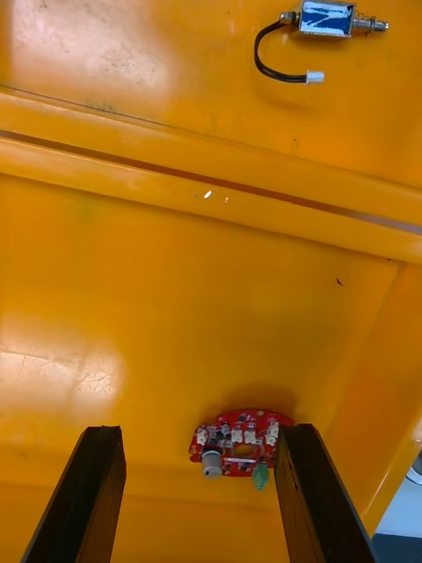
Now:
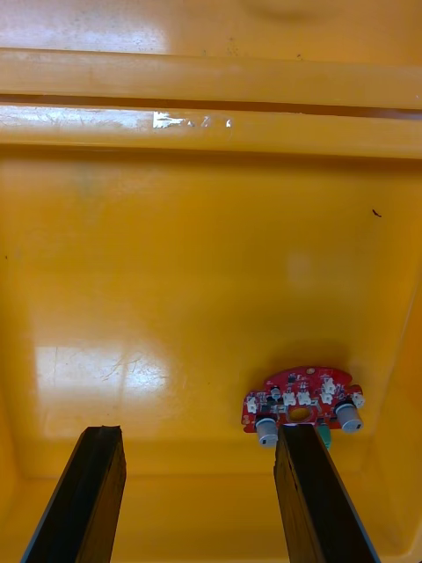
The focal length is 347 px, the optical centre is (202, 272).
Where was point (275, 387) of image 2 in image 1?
[226, 423]
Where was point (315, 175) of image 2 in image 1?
[292, 241]
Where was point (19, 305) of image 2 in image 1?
out of view
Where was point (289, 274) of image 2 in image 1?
[256, 323]
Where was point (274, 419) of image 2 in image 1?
[220, 452]
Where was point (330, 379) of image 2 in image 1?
[276, 423]
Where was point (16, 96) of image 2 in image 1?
[44, 140]
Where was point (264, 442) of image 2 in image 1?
[207, 473]
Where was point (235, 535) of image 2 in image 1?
[164, 560]
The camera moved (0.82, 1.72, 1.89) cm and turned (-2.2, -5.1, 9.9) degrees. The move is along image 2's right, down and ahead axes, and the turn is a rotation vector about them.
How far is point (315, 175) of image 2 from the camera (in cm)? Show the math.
Same point in image 1: (292, 241)
Lens distortion: small
Without the rotation = (292, 241) rotated by (2.2, 5.1, -9.9) degrees = (318, 208)
Shift in y = 208 - 175 = 33 px
Pixels from centre = 208 - 272 = -64 px
Depth = (focal length * move down - pixels from centre * move ahead) / shift = (347 * 1.72 - (-64) * 1.89) / 33 = (596.84 - (-120.96)) / 33 = 717.8 / 33 = 21.8 cm
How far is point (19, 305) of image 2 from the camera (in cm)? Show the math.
Same point in image 1: out of view, so can't triangulate
Depth by eye: about 23.4 cm
